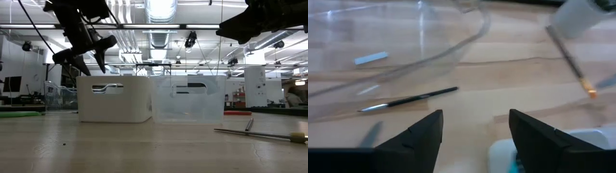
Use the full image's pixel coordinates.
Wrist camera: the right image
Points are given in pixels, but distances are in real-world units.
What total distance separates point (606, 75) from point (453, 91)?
348 mm

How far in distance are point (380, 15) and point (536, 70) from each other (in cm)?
28.5

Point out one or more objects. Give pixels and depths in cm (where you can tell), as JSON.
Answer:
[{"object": "dark brush", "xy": [409, 100], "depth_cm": 21.7}, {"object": "clear plastic tub", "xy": [452, 43]}]

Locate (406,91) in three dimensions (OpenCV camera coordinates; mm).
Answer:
(-80, 5, 221)

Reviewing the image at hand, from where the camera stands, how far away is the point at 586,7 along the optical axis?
0.282m

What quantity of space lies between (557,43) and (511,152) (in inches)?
10.23

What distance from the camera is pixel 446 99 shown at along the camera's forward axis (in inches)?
9.19

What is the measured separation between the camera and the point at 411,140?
63 mm

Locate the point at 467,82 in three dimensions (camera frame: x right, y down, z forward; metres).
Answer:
(0.007, -0.009, 0.250)

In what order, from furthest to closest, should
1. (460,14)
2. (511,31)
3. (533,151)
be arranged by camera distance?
(511,31) > (460,14) > (533,151)

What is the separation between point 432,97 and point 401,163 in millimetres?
183

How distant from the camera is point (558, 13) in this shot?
33.6 cm

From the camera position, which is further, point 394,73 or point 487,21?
point 487,21

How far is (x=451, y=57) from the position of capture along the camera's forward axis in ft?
0.829

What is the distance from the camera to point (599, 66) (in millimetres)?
344

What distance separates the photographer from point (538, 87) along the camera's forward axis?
0.284 meters

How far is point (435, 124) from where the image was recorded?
84 mm

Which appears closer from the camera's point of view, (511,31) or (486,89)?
(486,89)
